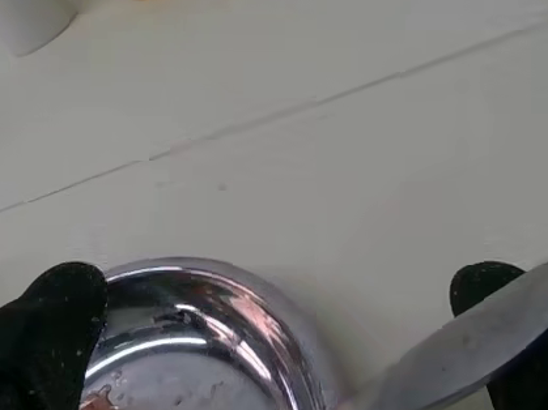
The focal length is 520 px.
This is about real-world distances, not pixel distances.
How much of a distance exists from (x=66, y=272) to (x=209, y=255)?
0.377 feet

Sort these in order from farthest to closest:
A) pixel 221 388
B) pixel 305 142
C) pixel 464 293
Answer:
pixel 305 142 → pixel 221 388 → pixel 464 293

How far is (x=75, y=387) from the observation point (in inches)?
3.04

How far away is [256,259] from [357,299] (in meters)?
0.04

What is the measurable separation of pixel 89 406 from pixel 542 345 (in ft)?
0.50

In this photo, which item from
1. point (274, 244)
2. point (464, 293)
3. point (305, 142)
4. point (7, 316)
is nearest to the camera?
point (7, 316)

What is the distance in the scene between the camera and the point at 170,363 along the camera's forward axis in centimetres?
16.8

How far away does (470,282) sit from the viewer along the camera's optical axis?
0.10 meters

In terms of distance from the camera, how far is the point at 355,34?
0.927 ft

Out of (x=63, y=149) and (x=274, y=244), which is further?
(x=63, y=149)

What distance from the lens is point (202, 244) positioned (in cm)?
21.1

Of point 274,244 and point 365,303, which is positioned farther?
point 274,244

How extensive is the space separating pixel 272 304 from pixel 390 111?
116mm

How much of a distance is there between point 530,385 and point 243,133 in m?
0.20

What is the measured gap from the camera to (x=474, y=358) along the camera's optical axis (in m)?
0.07

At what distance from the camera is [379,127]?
224mm

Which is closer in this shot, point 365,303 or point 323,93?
point 365,303

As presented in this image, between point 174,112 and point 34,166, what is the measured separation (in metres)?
0.10

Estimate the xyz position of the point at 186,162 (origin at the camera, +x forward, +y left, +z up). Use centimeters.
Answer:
(25.8, 4.4, 2.1)

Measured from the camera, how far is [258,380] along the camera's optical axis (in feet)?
0.48

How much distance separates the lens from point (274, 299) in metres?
0.15

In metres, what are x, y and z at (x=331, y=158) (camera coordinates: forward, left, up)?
(0.221, -0.024, 0.019)

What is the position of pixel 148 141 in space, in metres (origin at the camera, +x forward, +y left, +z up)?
(0.285, 0.070, 0.035)
